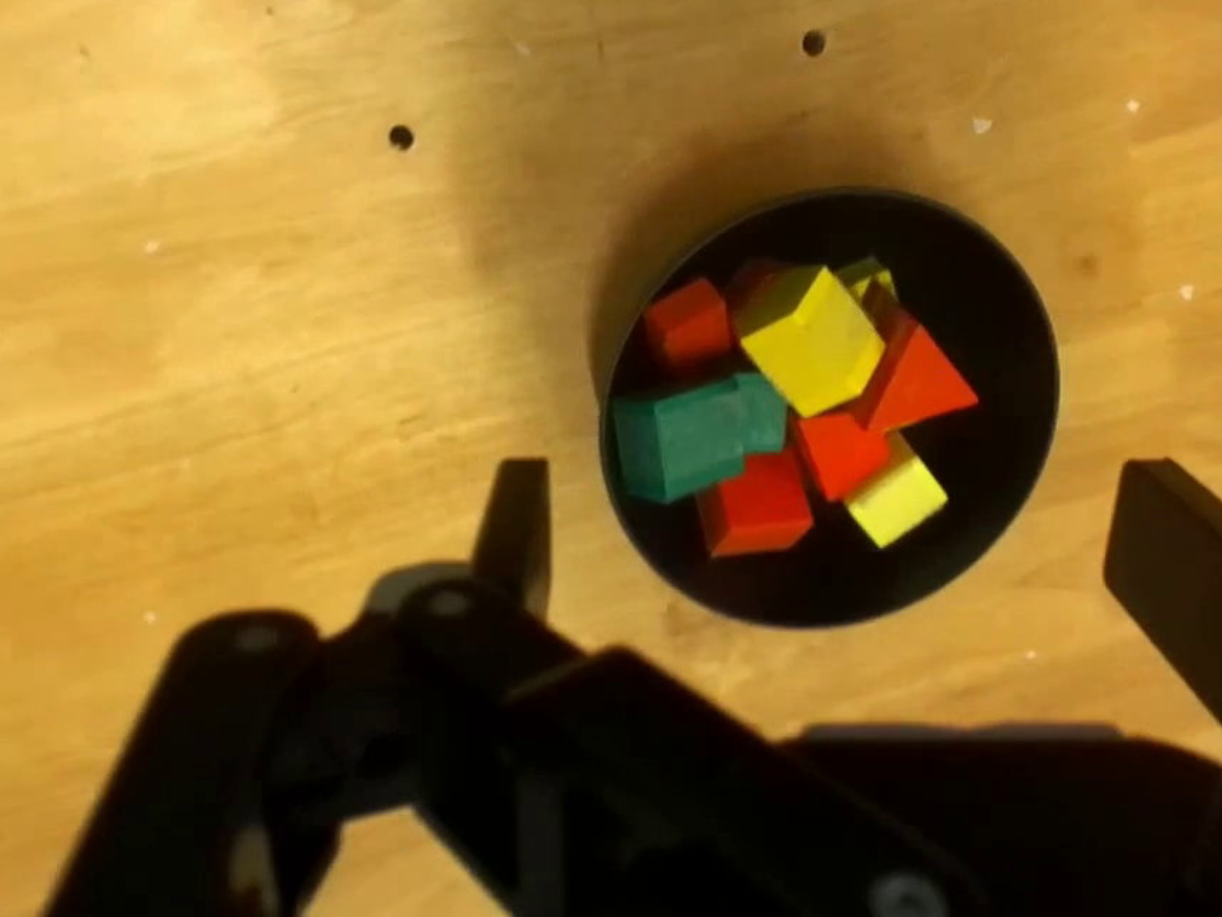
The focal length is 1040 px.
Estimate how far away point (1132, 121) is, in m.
0.419
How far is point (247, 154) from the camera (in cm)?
38.6
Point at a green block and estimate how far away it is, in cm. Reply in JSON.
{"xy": [678, 430], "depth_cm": 38.4}
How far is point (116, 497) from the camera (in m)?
0.426
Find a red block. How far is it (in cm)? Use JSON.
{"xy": [754, 509], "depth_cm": 41.4}
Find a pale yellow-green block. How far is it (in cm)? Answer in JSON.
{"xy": [811, 342], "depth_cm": 36.8}
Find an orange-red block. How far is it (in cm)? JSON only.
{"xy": [690, 316], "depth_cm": 39.4}
